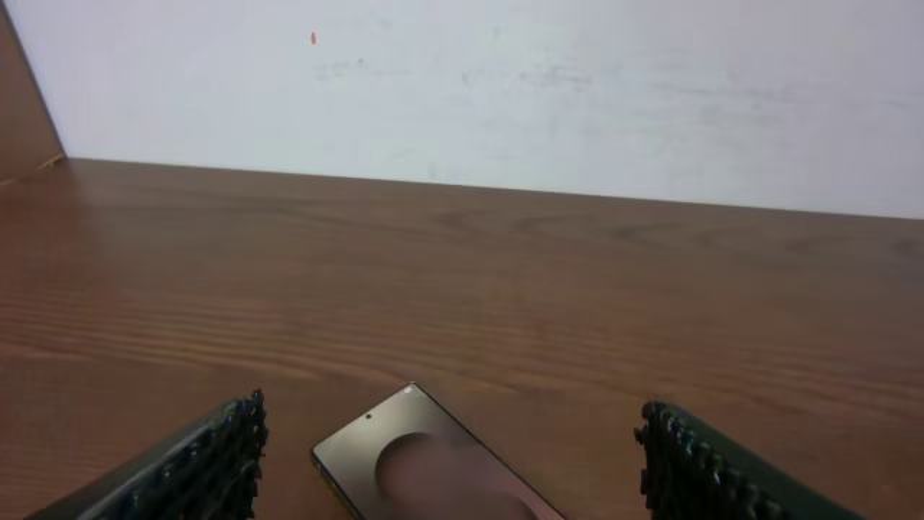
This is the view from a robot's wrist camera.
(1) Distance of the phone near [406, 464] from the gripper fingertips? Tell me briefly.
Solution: The phone near [406, 464] lies roughly 18.3 centimeters from the fingertips.
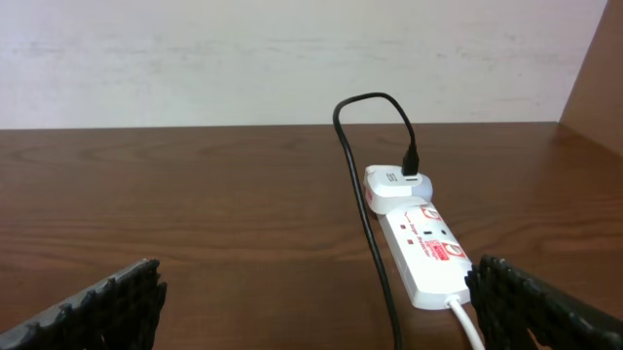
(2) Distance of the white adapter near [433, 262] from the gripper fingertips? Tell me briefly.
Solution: The white adapter near [433, 262] lies roughly 22.4 centimeters from the fingertips.
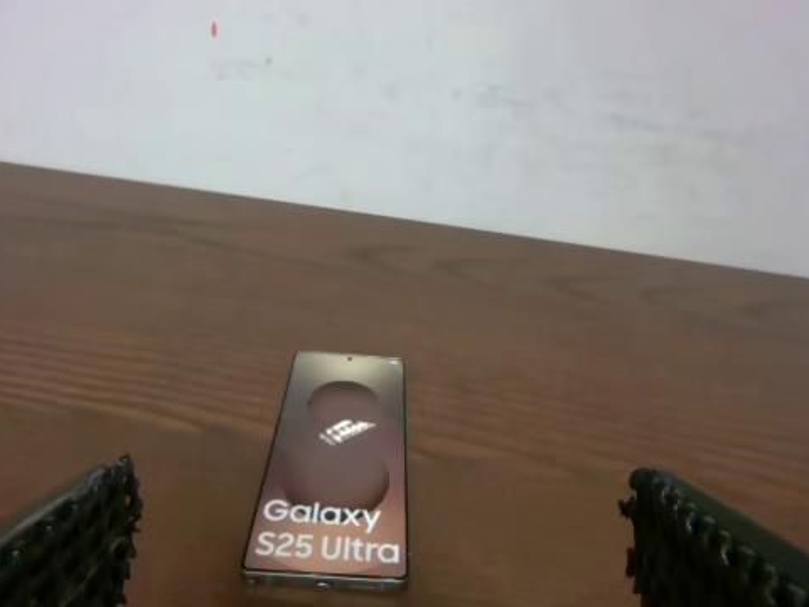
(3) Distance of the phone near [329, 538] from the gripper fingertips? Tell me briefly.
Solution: The phone near [329, 538] lies roughly 18.2 centimeters from the fingertips.
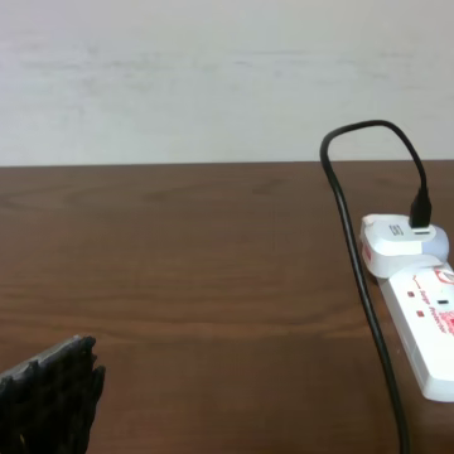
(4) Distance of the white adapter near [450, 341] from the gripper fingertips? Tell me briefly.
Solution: The white adapter near [450, 341] lies roughly 22.5 centimeters from the fingertips.
